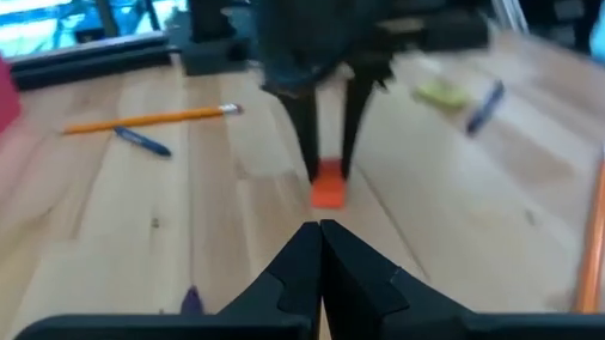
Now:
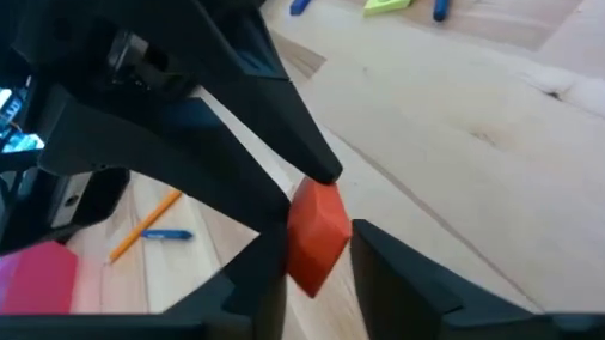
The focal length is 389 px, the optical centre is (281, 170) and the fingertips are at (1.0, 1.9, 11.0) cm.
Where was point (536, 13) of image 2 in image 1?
[538, 164]
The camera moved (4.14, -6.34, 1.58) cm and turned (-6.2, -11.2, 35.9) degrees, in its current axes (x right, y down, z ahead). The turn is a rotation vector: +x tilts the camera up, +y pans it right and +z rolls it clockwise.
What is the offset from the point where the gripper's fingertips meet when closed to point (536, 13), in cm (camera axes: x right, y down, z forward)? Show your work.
Same point in image 1: (538, 164)
Lens distortion: small
Without the rotation = (538, 164) rotated by (6.2, 11.2, -35.9) degrees = (590, -86)
Parallax in y = -86 - 13 = -99 px
Pixels from centre = -86 - 170 = -256 px
Depth = (focal length * move down - pixels from centre * move ahead) / parallax = (389 * (-6.34) - (-256) * 1.58) / (-99) = (-2466.26 - (-404.48)) / (-99) = -2061.78 / (-99) = 20.8 cm
Right of the camera: about 13.8 cm
Down from the camera: about -8.5 cm
From the fingertips = (right, down, depth) - fingertips = (13.8, -8.5, 20.8) - (1.0, 1.9, 11.0) = (12.8, -10.4, 9.8) cm
Is that point where the fingertips would close? no
